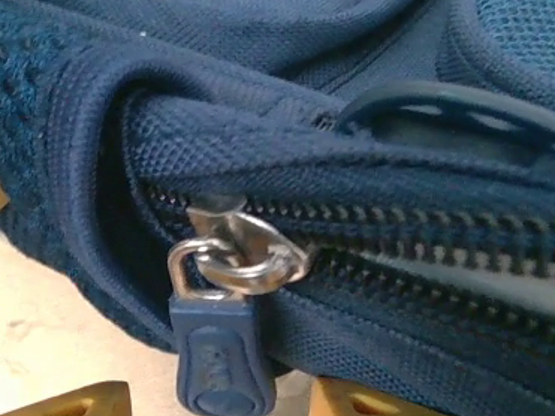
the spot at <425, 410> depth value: 8.1 centimetres.
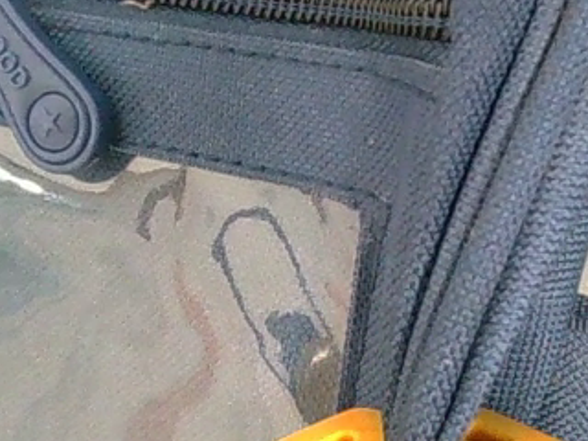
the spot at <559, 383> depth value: 9.1 centimetres.
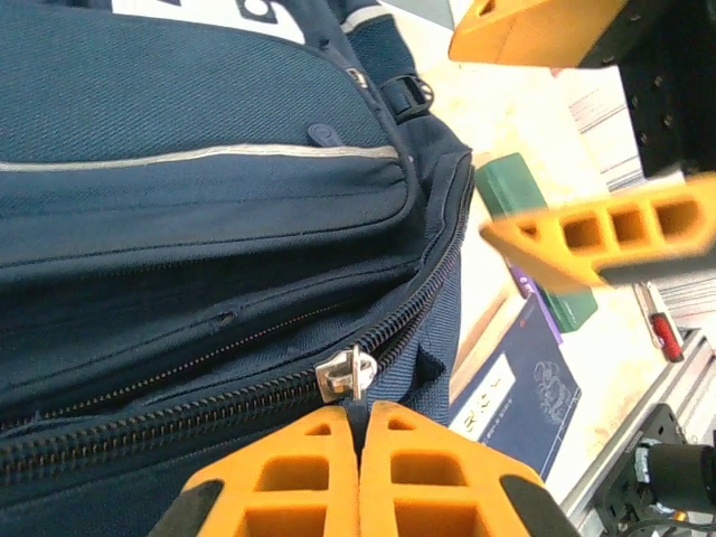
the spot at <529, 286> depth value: 44.9 centimetres.
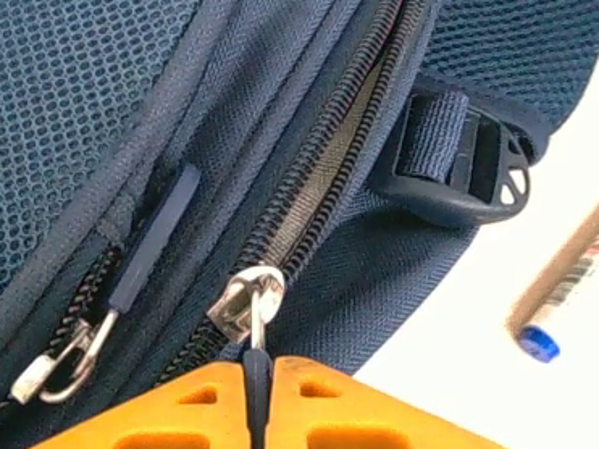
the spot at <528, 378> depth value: 22.9 centimetres.
